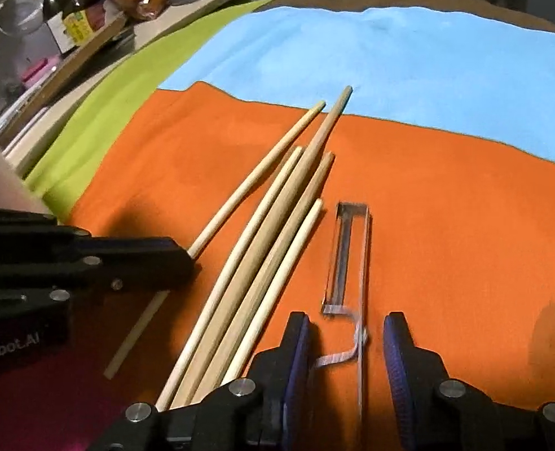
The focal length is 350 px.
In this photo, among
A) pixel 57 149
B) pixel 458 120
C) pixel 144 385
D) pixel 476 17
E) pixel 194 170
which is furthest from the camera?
pixel 57 149

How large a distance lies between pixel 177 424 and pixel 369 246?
10.0cm

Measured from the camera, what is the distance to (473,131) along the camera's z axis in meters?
0.152

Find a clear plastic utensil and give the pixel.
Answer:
(346, 244)

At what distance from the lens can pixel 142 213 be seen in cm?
19.1

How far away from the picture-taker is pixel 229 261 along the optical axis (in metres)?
0.148

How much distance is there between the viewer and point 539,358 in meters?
0.089

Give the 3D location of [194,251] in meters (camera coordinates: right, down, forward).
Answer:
(-0.040, 0.012, 0.161)

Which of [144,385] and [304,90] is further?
[304,90]

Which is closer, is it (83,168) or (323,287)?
(323,287)

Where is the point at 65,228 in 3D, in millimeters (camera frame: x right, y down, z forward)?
(-99, 1, 139)

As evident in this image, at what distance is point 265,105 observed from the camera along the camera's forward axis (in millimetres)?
218

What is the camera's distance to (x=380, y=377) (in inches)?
4.20

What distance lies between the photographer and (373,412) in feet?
0.329

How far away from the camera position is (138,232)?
0.182 m

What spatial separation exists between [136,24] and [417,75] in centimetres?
64.6

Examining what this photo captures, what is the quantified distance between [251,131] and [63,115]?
0.325 meters

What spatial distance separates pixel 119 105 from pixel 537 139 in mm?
325
